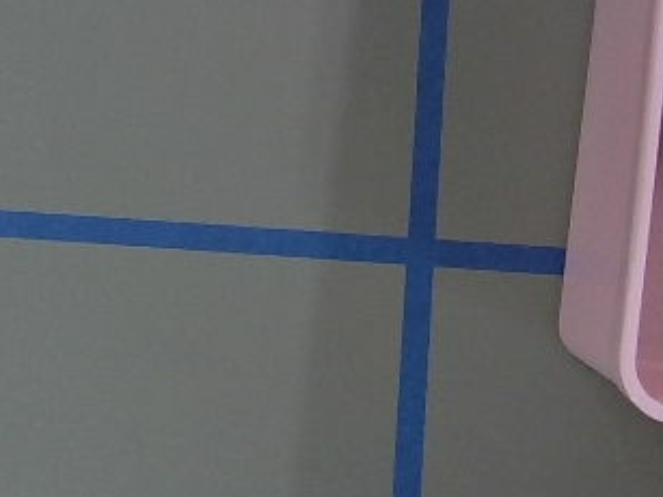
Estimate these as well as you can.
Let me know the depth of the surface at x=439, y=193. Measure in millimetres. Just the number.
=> 369
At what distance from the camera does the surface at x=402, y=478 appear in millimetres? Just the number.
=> 366
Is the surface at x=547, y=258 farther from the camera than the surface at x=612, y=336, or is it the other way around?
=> surface at x=547, y=258
